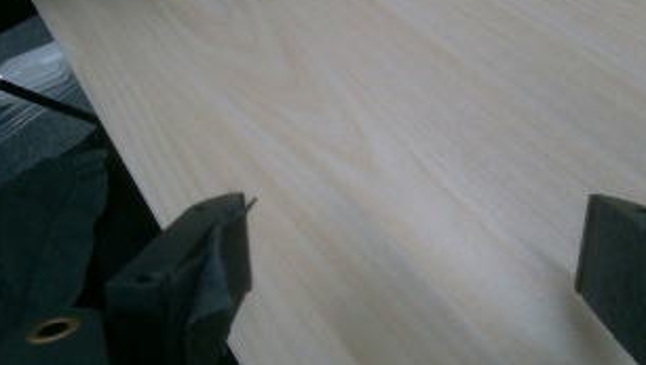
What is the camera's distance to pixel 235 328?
5.10 inches

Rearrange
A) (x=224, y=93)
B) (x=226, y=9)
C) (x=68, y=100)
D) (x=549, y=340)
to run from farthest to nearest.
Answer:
(x=68, y=100)
(x=226, y=9)
(x=224, y=93)
(x=549, y=340)

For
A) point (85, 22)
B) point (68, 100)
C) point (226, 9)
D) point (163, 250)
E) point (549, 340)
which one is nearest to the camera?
point (163, 250)

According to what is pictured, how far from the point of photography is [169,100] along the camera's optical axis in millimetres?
180

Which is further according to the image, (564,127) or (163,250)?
(564,127)

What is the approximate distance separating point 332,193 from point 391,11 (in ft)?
0.251

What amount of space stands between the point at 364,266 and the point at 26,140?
131.3 cm

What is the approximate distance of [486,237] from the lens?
119 mm

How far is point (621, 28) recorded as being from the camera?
0.449 feet

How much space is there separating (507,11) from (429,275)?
97mm

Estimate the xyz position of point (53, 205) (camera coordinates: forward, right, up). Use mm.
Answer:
(282, -155, -14)

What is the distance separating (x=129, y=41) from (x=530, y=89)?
0.164 m

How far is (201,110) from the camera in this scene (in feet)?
0.566

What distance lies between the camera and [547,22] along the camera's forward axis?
14.6cm

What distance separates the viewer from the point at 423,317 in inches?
4.51

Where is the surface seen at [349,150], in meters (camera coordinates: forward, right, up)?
(0.146, 0.009, 0.010)

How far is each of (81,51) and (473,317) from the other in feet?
0.640

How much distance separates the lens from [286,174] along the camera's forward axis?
0.487ft

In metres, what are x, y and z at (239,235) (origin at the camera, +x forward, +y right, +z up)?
(0.088, -0.015, -0.010)

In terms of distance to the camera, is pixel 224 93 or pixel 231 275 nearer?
pixel 231 275

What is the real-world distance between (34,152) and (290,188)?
1.237 meters

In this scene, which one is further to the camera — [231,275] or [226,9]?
[226,9]

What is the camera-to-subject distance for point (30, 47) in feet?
4.275
